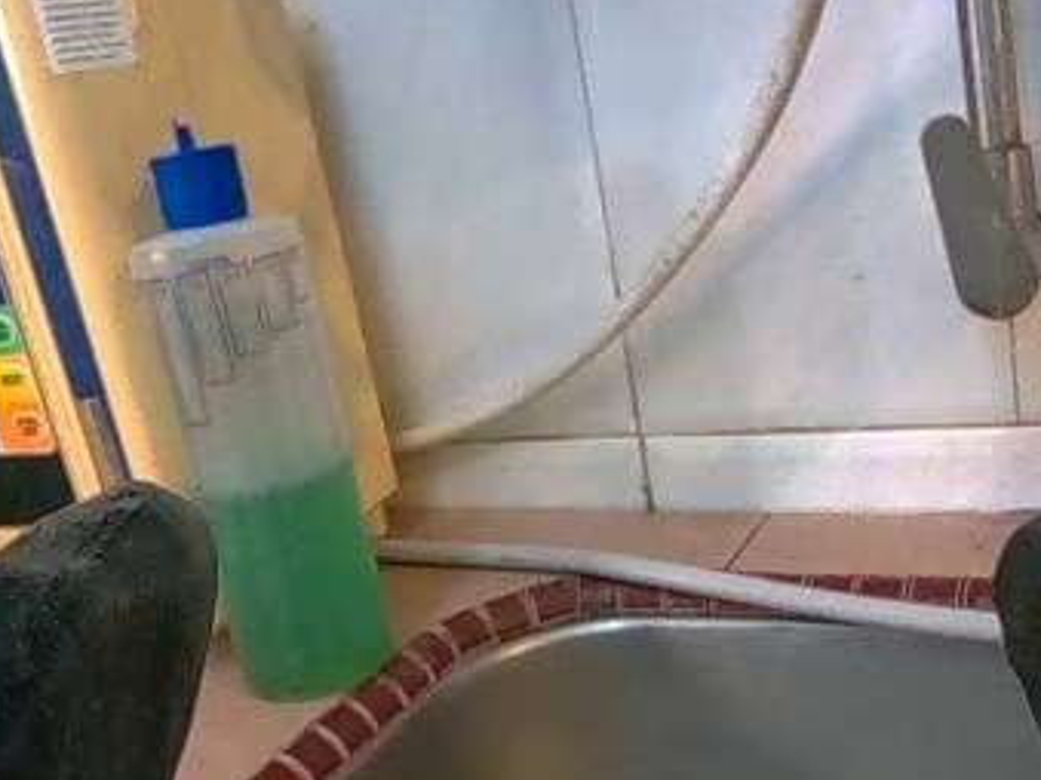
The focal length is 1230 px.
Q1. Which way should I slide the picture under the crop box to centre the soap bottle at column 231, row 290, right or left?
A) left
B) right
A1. B)

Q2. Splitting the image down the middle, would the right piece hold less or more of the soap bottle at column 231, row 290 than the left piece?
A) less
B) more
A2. A)

